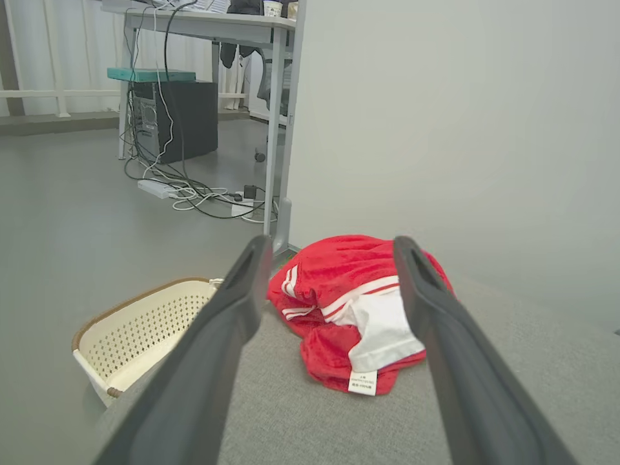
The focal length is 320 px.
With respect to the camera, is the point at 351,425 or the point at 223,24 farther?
the point at 223,24

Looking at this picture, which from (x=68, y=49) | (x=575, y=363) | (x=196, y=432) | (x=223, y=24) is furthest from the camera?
(x=68, y=49)

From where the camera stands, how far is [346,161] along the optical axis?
0.916 m

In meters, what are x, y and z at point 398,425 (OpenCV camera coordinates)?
(0.079, 0.175, 0.280)

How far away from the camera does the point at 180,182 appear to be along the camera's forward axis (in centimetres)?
180.2

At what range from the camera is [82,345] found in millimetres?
614

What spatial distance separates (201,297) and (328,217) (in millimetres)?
442

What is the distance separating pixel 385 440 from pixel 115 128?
3.042 meters

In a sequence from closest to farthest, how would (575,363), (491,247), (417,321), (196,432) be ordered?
(196,432)
(417,321)
(575,363)
(491,247)

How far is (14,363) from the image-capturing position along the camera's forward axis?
0.795 m

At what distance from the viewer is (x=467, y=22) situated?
635mm

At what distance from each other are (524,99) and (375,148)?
0.364 m

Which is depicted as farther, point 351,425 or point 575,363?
point 575,363

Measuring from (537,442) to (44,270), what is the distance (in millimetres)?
1401

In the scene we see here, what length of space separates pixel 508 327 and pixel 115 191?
179.0cm

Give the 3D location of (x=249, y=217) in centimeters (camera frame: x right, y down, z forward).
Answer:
(-28.2, -7.0, 152.2)

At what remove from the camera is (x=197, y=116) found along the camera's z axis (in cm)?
196.4

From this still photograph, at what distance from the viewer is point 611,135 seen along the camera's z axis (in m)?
0.550

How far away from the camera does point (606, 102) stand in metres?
0.540

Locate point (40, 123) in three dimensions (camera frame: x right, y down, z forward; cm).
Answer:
(-188.4, -76.3, 230.6)

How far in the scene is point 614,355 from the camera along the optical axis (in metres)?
0.374

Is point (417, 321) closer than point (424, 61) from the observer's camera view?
Yes

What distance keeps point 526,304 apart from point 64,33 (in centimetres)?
310.0
